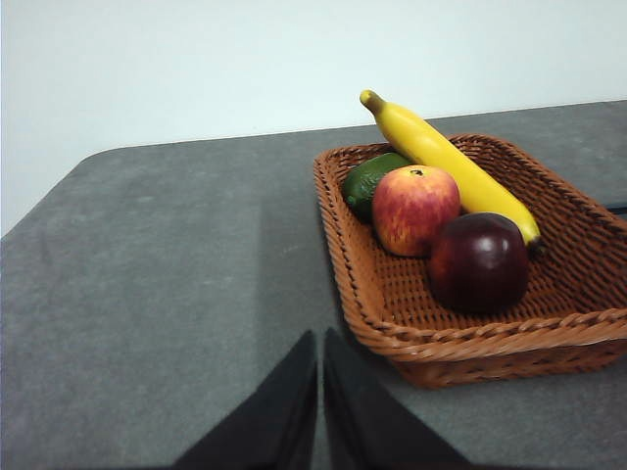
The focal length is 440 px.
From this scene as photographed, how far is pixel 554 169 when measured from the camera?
0.526 meters

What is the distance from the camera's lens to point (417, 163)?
41.2 cm

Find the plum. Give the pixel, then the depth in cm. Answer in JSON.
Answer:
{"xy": [478, 261], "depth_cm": 26.8}

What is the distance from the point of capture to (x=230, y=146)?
2.217ft

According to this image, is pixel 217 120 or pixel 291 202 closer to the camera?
pixel 291 202

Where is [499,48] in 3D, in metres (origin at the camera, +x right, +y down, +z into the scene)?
(0.271, -0.286, 0.682)

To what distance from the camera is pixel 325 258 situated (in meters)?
0.390

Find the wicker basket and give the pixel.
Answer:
(372, 304)

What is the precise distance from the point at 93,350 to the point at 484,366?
9.99 inches

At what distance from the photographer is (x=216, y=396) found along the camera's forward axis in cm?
26.8

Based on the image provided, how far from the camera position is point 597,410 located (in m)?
0.244

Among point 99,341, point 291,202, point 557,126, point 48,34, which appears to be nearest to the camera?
point 99,341

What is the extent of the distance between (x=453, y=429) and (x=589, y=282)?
0.471 feet

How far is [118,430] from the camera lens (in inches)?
9.88

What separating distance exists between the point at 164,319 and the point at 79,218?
229 mm

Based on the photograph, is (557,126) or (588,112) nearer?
(557,126)

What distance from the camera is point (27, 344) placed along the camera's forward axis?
12.44 inches

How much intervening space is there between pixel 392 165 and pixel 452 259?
0.149m

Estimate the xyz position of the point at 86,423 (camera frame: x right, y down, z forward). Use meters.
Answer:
(-0.134, 0.108, 0.256)
